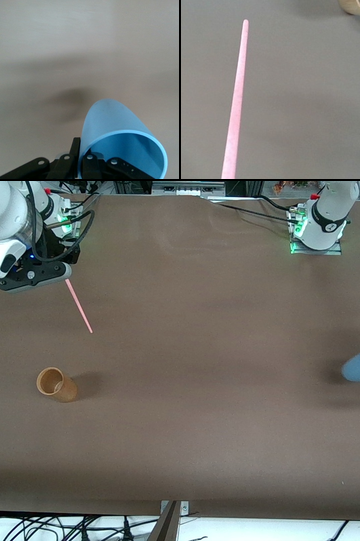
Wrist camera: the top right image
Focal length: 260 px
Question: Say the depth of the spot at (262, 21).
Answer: 535 millimeters

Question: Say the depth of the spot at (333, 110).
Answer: 581 millimeters

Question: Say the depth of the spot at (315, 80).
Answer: 564 millimeters

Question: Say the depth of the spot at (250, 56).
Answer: 555 millimeters

